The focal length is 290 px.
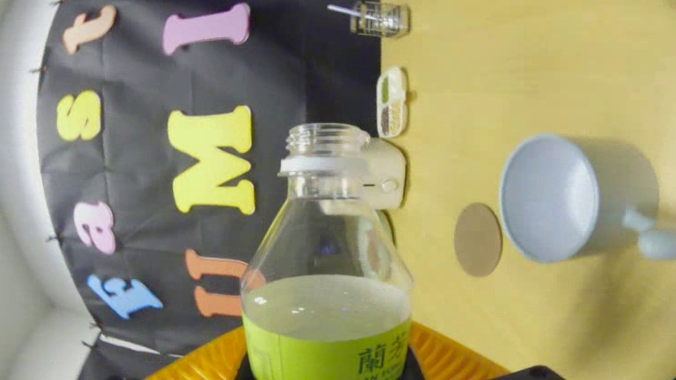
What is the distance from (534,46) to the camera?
0.235m

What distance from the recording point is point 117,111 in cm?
77.3

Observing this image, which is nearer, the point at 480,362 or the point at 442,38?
the point at 480,362

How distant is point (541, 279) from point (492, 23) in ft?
1.252

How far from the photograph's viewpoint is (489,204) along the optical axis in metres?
0.345

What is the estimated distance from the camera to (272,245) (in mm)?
96

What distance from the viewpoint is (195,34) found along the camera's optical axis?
70.7 centimetres

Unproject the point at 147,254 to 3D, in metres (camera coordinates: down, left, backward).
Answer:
(0.273, 0.720, -0.917)

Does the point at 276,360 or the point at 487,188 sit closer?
the point at 276,360

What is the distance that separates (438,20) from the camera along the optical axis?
1.484 feet

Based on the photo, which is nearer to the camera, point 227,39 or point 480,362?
point 480,362

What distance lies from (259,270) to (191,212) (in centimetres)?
92.2

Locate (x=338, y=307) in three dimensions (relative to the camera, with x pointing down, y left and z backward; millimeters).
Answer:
(41, 0, -82)

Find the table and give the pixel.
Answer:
(558, 32)

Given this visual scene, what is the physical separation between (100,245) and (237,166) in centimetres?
75.9

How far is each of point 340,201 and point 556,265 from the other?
10.31 inches

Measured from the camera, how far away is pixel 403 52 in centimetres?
62.4

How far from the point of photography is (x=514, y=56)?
0.276 metres
